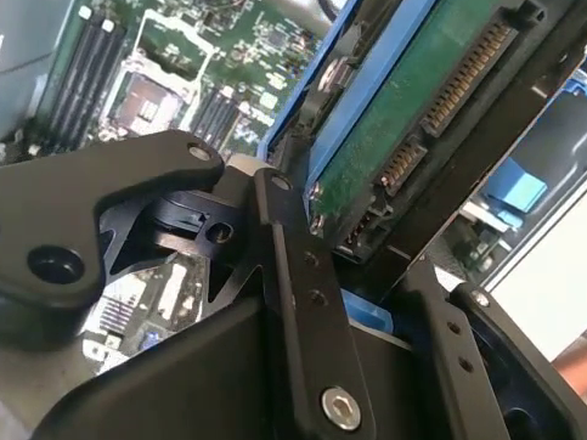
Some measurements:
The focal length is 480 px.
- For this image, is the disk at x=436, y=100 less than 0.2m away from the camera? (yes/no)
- yes
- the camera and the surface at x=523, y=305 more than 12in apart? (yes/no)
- yes
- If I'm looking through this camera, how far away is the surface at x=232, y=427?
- 66mm
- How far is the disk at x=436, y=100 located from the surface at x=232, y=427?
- 73mm
